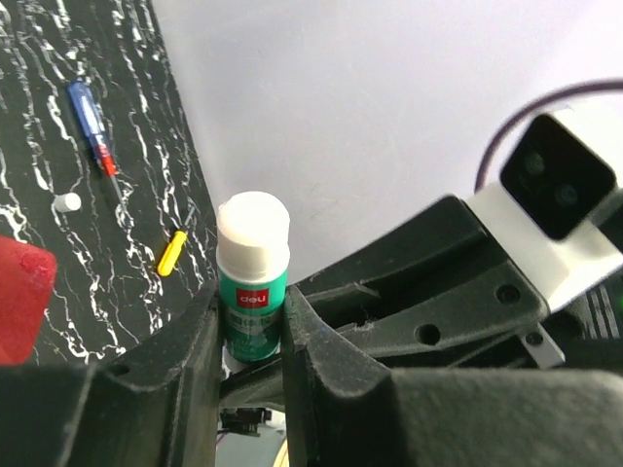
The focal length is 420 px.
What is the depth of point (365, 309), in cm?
17.7
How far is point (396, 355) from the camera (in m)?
0.151
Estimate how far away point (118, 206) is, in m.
0.571
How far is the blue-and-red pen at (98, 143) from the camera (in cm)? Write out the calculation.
True span ≈ 17.6 cm
Edges: (75, 81), (124, 212)
Span in pixels = √((124 - 75)² + (212 - 81)²) = 140 px
Distance = focal length × true span / span in pixels = 420 × 17.6 / 140 = 52.8 cm
